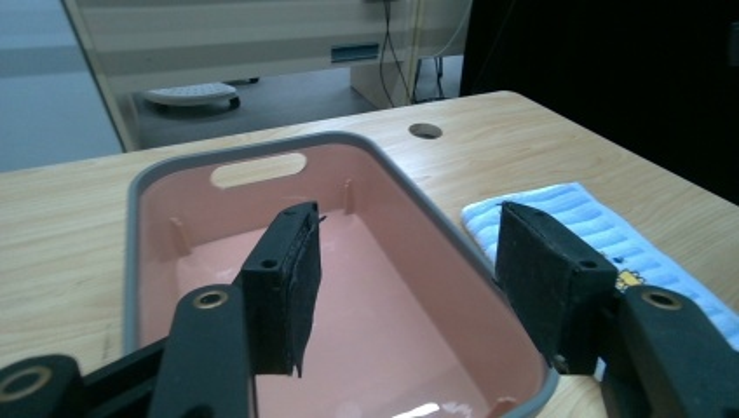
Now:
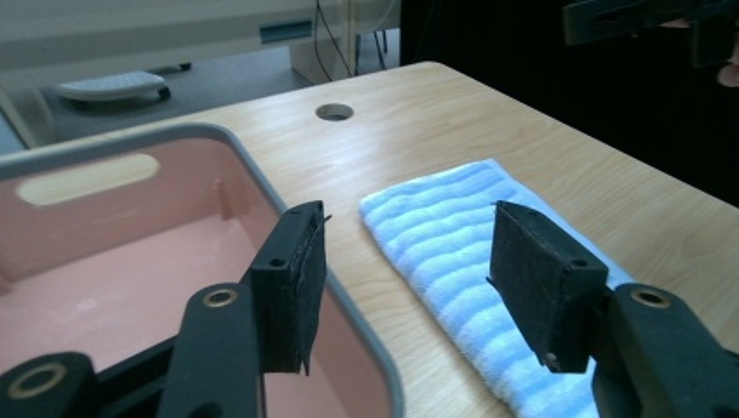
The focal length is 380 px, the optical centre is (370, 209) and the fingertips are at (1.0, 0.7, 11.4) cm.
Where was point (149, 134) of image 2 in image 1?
[306, 138]
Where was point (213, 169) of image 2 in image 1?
[348, 170]
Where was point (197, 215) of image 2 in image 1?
[326, 208]
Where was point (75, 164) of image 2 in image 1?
[250, 157]
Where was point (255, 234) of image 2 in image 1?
[376, 229]
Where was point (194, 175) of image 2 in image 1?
[330, 174]
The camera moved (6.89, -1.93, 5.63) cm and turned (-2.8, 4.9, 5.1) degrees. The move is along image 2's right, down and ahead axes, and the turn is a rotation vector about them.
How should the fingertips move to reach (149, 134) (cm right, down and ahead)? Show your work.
Same point in image 1: (306, 138)
Lens distortion: small
Corrected for the turn = (306, 138) rotated by (2.8, -4.9, -5.1) degrees = (264, 125)
Parallax in x = 264 - 149 = 115 px
Pixels from centre = 264 - 370 = -106 px
Depth = (focal length * move right - pixels from centre * move ahead) / parallax = (380 * 6.89 - (-106) * 5.63) / 115 = (2618.2 - (-596.78)) / 115 = 3214.98 / 115 = 28.0 cm
Right of the camera: about -16.5 cm
Down from the camera: about -5.5 cm
From the fingertips = (right, down, depth) - fingertips = (-16.5, -5.5, 28.0) - (1.0, 0.7, 11.4) = (-17.5, -6.2, 16.6) cm
Is that point where the fingertips would close? no
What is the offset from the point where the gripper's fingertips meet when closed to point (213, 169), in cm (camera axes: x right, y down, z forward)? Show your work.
Same point in image 1: (348, 170)
Lens distortion: small
Corrected for the turn = (348, 170) rotated by (2.8, -4.9, -5.1) degrees = (311, 154)
Parallax in x = 311 - 213 = 98 px
Pixels from centre = 311 - 370 = -59 px
Depth = (focal length * move right - pixels from centre * move ahead) / parallax = (380 * 6.89 - (-59) * 5.63) / 98 = (2618.2 - (-332.17)) / 98 = 2950.37 / 98 = 30.1 cm
Right of the camera = (x - centre x) * depth / focal length = (213 - 370) * 30.1 / 380 = -12.4 cm
Down from the camera = (y - centre y) * depth / focal length = (169 - 209) * 30.1 / 380 = -3.2 cm
From the fingertips = (right, down, depth) - fingertips = (-12.4, -3.2, 30.1) - (1.0, 0.7, 11.4) = (-13.4, -3.9, 18.7) cm
Is that point where the fingertips would close? no
